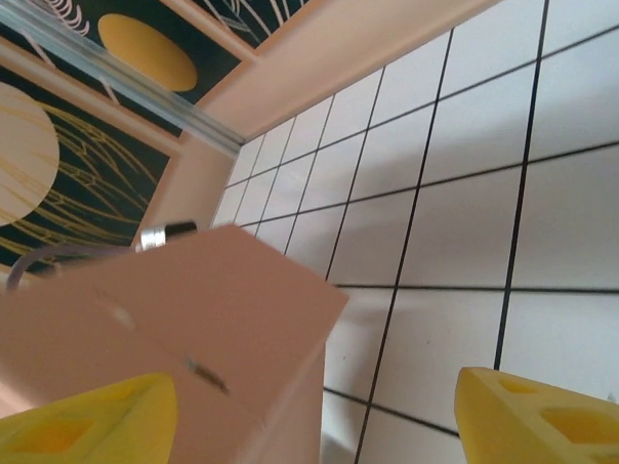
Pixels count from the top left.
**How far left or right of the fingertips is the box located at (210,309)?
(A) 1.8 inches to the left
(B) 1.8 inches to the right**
A

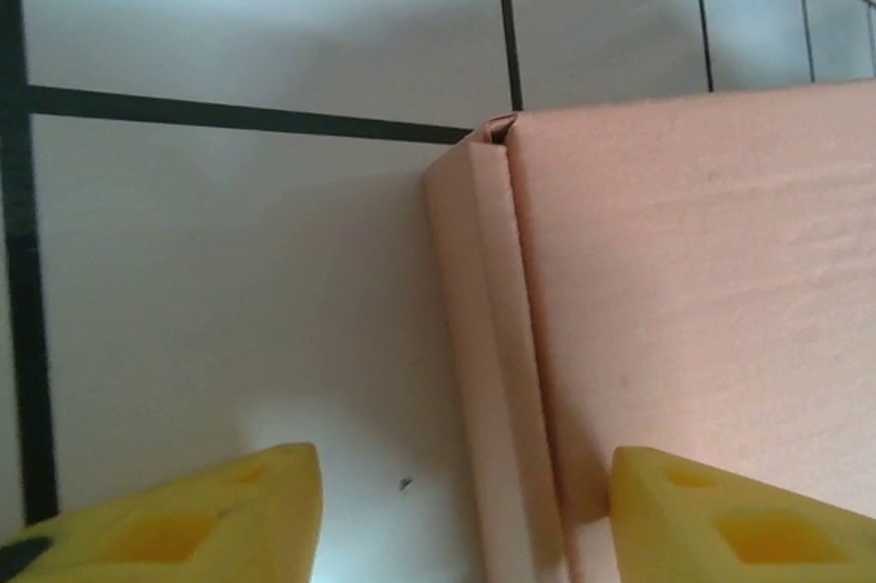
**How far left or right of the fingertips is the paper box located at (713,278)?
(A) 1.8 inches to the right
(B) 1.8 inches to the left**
A

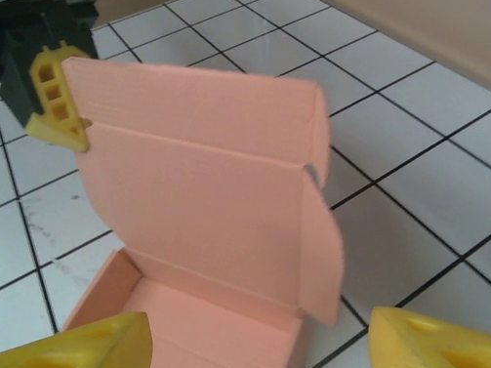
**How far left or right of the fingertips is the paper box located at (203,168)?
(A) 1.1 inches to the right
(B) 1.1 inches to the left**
B

